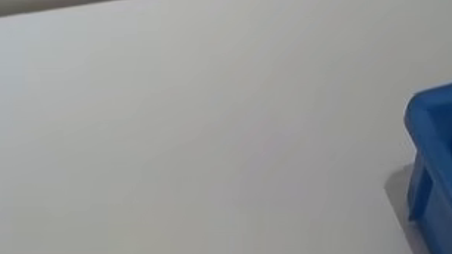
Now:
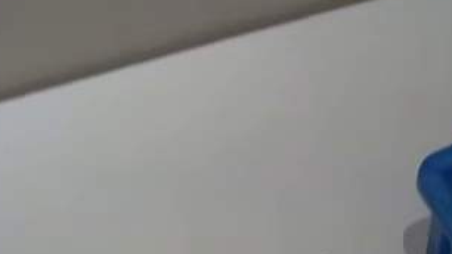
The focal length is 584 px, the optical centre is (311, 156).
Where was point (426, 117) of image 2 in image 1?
[421, 75]
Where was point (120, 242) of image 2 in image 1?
[113, 157]
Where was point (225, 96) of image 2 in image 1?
[229, 35]
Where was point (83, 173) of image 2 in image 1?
[84, 91]
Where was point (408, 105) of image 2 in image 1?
[405, 62]
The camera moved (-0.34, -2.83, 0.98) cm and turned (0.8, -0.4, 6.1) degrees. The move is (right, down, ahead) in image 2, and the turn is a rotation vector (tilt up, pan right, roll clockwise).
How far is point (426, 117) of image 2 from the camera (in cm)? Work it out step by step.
In image 1: (421, 75)
Lens distortion: small
Without the rotation = (421, 75) rotated by (-0.8, 0.4, -6.1) degrees = (416, 72)
Shift in y = 72 − 117 = -45 px
Pixels from centre = 72 − 156 = -84 px
Depth = (focal length × move down − pixels from centre × move ahead) ÷ shift = (584 × (-2.83) − (-84) × 0.98) ÷ (-45) = (-1652.72 − (-82.32)) ÷ (-45) = -1570.4 ÷ (-45) = 34.9 cm
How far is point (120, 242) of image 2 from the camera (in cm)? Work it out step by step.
In image 1: (113, 157)
Lens distortion: small
Without the rotation = (113, 157) rotated by (-0.8, 0.4, -6.1) degrees = (119, 186)
Shift in y = 186 − 242 = -56 px
Pixels from centre = 186 − 156 = 30 px
Depth = (focal length × move down − pixels from centre × move ahead) ÷ shift = (584 × (-2.83) − 30 × 0.98) ÷ (-56) = (-1652.72 − 29.4) ÷ (-56) = -1682.12 ÷ (-56) = 30.0 cm
